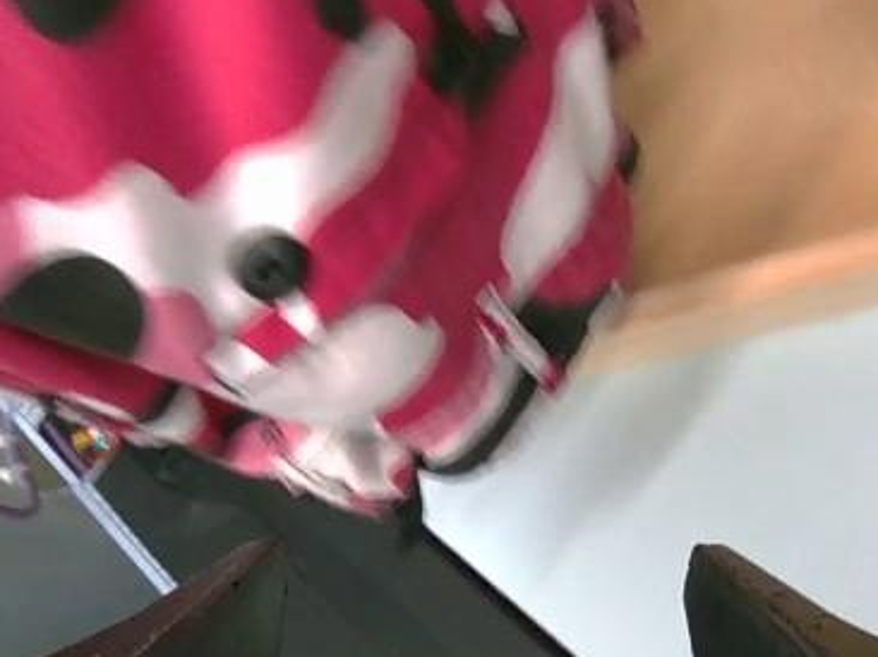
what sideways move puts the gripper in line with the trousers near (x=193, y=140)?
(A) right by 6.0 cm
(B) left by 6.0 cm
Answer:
B
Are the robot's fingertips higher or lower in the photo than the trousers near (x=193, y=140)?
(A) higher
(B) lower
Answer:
B
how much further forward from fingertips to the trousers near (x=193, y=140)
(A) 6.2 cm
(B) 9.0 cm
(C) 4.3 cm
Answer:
B
